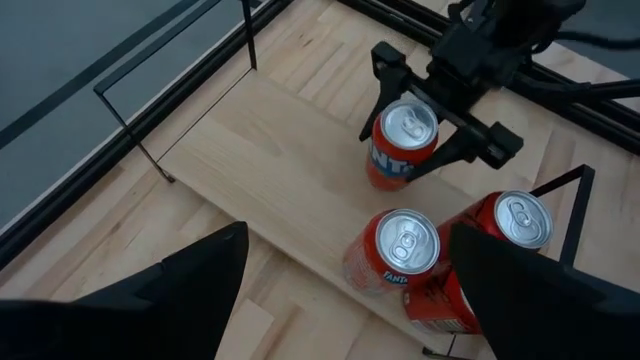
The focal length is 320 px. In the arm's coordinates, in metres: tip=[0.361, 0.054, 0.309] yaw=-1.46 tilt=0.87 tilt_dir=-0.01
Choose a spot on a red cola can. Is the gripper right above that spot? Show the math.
Red cola can: pixel (510, 215)
Spot straight below the gripper: (294, 329)
Offset right in the picture: about 0.178 m
Offset up in the picture: about 0.079 m
Picture right, in the arm's axes = (cos(yaw), sin(yaw)) = (cos(-1.46), sin(-1.46)) = (0.111, -0.994)
Picture up, in the arm's axes = (-sin(yaw), cos(yaw)) = (0.994, 0.111)
Move = offset right * picture right + offset up * picture up = 0.178 * (0.111, -0.994) + 0.079 * (0.994, 0.111) = (0.098, -0.168) m
Goal = tip + move = (0.361, 0.054) + (0.098, -0.168) = (0.459, -0.114) m
Length of the move = sqrt(0.098^2 + (-0.168)^2) = 0.194 m
Lined up (within 0.02 m)? 0.194 >= 0.02, so no
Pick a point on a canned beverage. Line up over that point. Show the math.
Canned beverage: pixel (405, 125)
Spot straight below the gripper: (294, 329)
Offset right in the picture: about 0.089 m
Offset up in the picture: about 0.165 m
Picture right, in the arm's axes = (cos(yaw), sin(yaw)) = (cos(-1.46), sin(-1.46)) = (0.111, -0.994)
Picture up, in the arm's axes = (-sin(yaw), cos(yaw)) = (0.994, 0.111)
Move = offset right * picture right + offset up * picture up = 0.089 * (0.111, -0.994) + 0.165 * (0.994, 0.111) = (0.174, -0.070) m
Goal = tip + move = (0.361, 0.054) + (0.174, -0.070) = (0.535, -0.016) m
Length of the move = sqrt(0.174^2 + (-0.070)^2) = 0.188 m
Lined up to begin with (within 0.02 m)? 0.188 >= 0.02, so no
